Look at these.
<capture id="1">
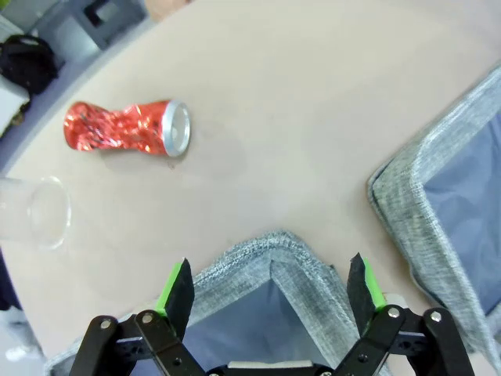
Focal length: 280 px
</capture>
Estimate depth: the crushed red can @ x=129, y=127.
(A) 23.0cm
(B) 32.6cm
(A)
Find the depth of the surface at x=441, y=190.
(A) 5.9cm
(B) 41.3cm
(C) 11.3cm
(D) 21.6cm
(D)
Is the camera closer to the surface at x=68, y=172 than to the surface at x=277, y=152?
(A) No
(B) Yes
(A)
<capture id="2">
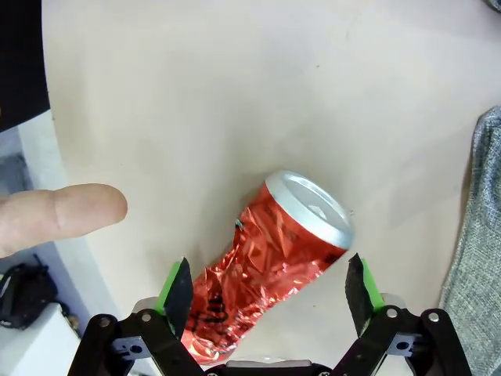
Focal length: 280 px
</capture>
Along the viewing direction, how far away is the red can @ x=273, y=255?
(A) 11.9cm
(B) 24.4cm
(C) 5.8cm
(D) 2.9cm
(A)
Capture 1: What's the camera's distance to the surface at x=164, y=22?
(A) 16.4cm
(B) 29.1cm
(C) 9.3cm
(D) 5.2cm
(B)
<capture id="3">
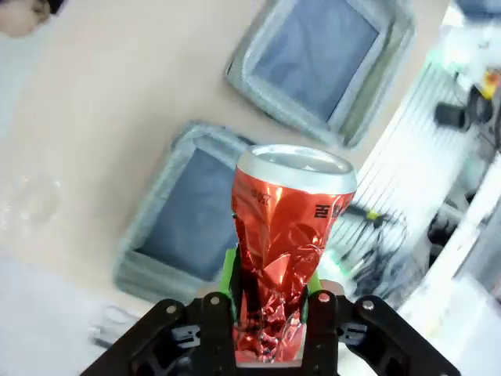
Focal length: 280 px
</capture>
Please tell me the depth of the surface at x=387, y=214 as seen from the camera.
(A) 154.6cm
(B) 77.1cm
(B)
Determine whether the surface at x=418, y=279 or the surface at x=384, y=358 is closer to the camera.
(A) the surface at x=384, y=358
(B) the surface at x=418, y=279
(A)
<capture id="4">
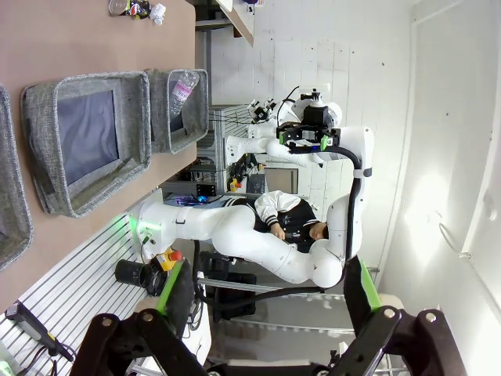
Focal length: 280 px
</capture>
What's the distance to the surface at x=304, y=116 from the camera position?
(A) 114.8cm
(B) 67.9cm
(B)
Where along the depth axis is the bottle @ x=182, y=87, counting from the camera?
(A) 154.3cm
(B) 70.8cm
(B)
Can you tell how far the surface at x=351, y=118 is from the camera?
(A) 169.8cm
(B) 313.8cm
(B)
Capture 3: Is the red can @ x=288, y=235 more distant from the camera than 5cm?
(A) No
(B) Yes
(B)
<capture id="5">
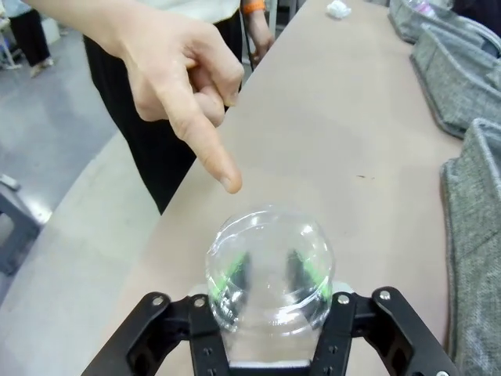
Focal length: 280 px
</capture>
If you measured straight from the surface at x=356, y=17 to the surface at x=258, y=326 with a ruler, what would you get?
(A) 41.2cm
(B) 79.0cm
(B)
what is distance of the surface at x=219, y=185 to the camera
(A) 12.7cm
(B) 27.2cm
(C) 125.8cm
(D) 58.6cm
(B)
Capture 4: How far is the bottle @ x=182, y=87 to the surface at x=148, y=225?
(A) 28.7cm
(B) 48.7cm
(B)
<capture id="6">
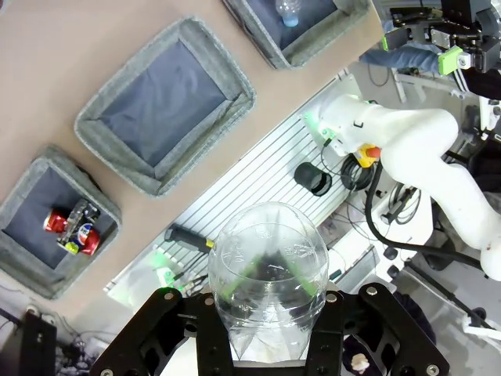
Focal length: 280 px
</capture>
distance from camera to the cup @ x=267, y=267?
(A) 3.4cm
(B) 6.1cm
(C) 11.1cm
(C)
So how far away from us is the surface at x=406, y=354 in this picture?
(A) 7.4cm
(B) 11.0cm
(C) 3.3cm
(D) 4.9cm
(A)
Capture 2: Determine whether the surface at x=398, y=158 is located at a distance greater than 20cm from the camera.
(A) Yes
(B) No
(B)
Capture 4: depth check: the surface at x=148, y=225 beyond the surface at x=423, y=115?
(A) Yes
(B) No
(B)
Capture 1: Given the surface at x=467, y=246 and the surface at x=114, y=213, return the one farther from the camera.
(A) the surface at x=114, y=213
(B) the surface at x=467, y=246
(A)
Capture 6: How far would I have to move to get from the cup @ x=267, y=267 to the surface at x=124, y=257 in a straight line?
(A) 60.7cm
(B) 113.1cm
(A)
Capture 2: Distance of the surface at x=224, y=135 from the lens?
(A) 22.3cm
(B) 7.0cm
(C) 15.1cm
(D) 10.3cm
(C)
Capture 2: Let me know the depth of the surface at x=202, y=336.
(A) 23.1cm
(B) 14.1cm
(B)
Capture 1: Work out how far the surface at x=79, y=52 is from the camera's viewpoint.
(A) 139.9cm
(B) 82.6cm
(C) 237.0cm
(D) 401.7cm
(A)
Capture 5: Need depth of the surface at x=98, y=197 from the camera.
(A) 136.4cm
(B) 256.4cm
(A)
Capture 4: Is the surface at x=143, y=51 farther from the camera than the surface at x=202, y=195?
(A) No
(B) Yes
(A)
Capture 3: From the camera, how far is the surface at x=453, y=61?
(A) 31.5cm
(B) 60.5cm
(B)
